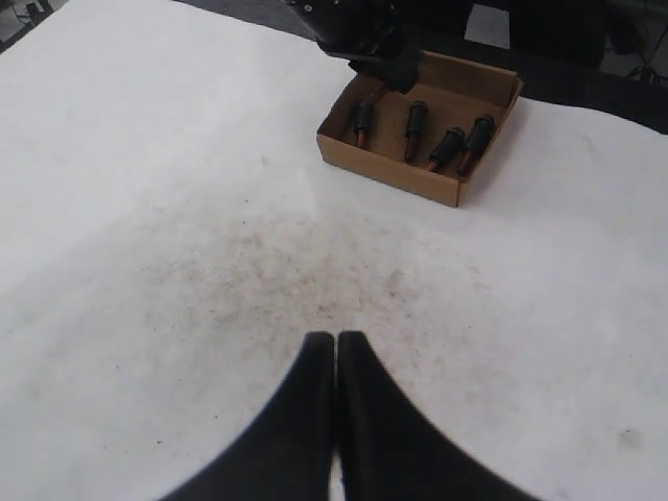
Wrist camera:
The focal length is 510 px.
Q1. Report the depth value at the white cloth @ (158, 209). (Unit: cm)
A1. ~53.6cm

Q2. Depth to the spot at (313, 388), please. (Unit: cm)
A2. ~8.9cm

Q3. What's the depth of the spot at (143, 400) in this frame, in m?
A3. ~0.426m

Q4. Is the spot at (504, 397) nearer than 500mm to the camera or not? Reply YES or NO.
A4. YES

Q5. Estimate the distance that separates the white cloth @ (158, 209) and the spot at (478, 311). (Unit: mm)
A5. ~335mm

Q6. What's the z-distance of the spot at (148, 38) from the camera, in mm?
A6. ~704mm

